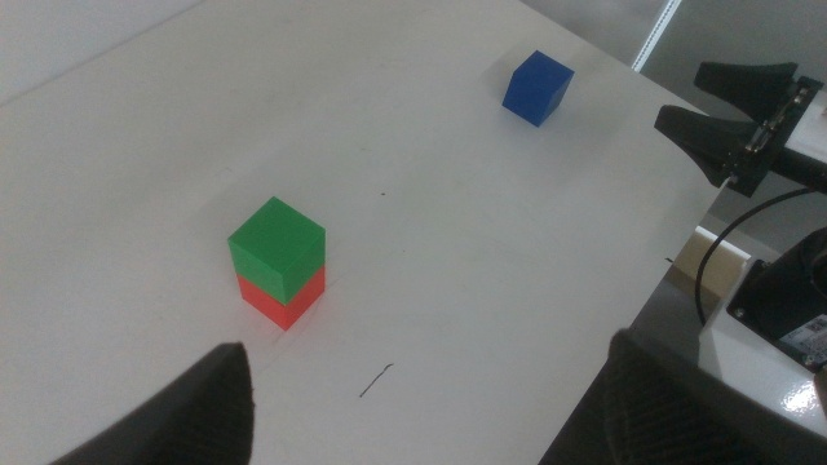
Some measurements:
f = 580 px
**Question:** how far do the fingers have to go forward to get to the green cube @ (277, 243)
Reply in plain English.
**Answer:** The remaining forward travel before the fingers are even with the green cube @ (277, 243) is 29.2 cm.

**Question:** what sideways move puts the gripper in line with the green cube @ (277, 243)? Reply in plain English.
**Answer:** Laterally, the green cube @ (277, 243) lies away from the gripper tips by 10.2 cm to the left.

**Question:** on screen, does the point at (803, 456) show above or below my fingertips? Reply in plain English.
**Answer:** The point at (803, 456) appears below the fingertips in the camera image.

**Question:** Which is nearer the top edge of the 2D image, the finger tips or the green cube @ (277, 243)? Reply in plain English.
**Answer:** The green cube @ (277, 243) is closer to the top edge than the finger tips.

